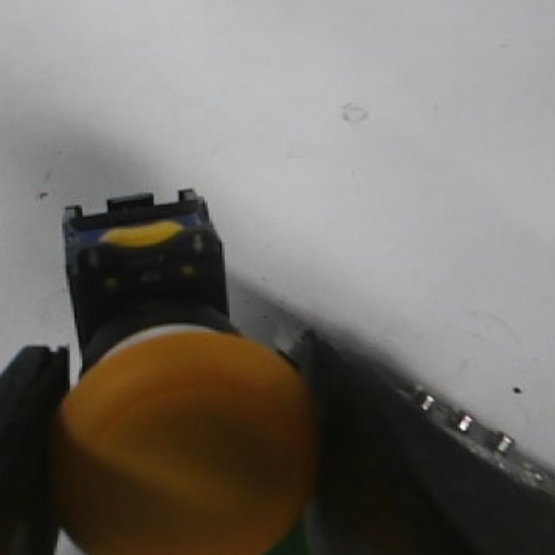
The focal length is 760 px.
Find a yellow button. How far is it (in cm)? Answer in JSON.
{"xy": [185, 436], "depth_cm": 9.6}
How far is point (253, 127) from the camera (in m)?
0.25
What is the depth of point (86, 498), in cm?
9.7
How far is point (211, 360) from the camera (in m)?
0.10
